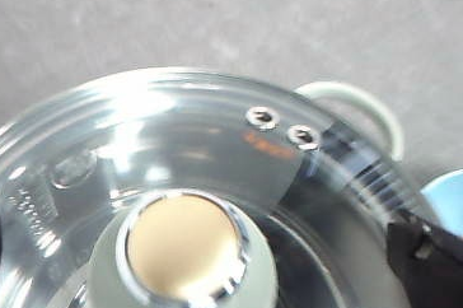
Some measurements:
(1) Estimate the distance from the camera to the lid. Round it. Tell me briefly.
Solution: The lid is at a depth of 0.33 meters.
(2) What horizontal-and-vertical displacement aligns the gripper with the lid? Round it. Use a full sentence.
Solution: The horizontal and vertical correction to target the lid is 0.05 meters to the right and 0.15 meters down.
